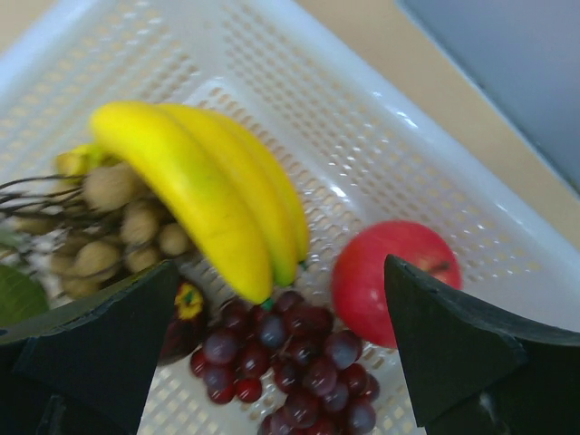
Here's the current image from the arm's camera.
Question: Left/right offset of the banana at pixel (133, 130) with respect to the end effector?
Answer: 0.079 m to the left.

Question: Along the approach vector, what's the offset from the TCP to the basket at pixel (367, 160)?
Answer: 0.099 m.

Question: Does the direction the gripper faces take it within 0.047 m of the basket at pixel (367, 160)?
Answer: No.

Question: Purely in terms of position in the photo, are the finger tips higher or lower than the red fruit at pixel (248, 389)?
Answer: Higher.

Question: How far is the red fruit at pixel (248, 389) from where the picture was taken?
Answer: 0.234 m.

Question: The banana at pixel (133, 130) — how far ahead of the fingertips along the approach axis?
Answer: 0.079 m.

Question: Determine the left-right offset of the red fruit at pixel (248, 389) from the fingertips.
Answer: 0.023 m to the left.

